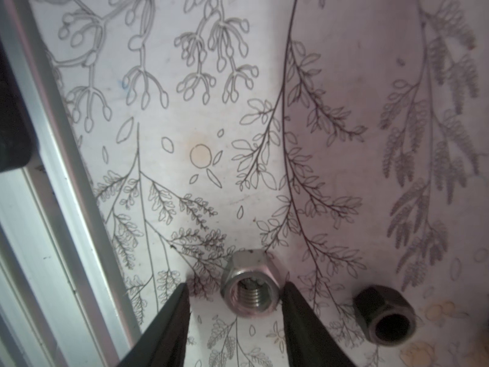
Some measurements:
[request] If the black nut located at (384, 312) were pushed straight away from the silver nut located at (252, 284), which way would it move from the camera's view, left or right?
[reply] right
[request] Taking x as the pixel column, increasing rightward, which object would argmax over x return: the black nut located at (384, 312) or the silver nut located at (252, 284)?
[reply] the black nut
